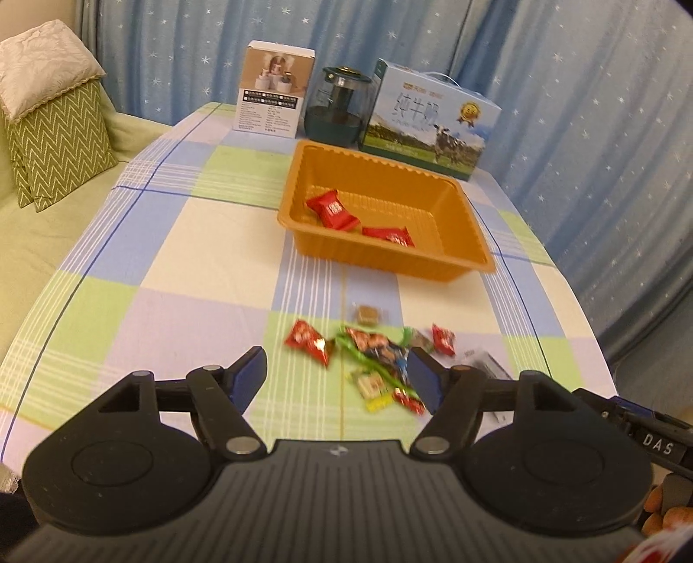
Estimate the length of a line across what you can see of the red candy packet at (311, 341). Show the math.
True size ≈ 4.4 cm
Edge pixels: (290, 330), (331, 352)
Size in the image = √((331 − 290)² + (352 − 330)²) = 47 px
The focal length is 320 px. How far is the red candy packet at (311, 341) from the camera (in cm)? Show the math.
Distance from the camera = focal length × true size ÷ size in the image = 320 × 4.4 ÷ 47 = 30.0 cm
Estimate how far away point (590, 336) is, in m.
0.437
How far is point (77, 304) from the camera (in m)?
0.260
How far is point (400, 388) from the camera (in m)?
0.289
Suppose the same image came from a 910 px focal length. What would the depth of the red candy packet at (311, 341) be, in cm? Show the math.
Distance from the camera = focal length × true size ÷ size in the image = 910 × 4.4 ÷ 47 = 85.2 cm
